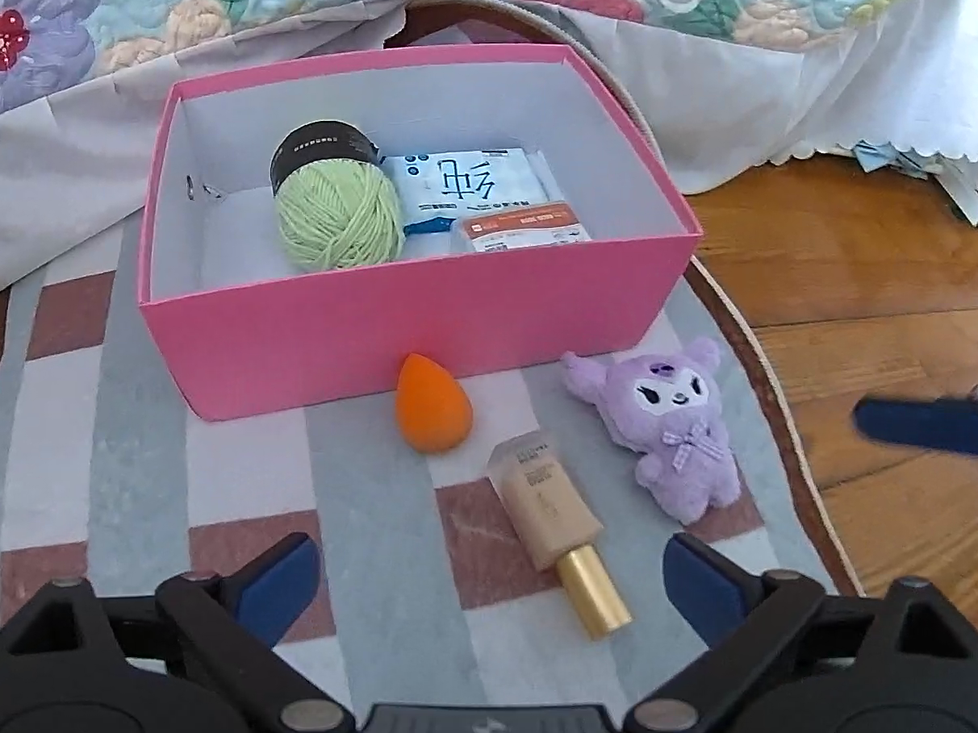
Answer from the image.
Q1. Shifting the orange sponge egg @ [432, 405] which way, left or right in the camera view, would widen the horizontal gap between it and the purple plush toy?
Options: left | right
A1. left

Q2. To list the purple plush toy ahead of the white packet @ [479, 197] when naming things across the image from one edge to the other, which edge, left or right, do you begin at?
Options: right | left
A2. right

Q3. Suppose the green yarn ball gets bumped leftward in the photo. Does that move it toward the centre?
Options: no | yes
A3. no

Q4. Cropping in from just one edge, from which edge, bottom or top, would the green yarn ball survive longer than the orange sponge egg @ [432, 405]?
Options: bottom | top
A4. bottom

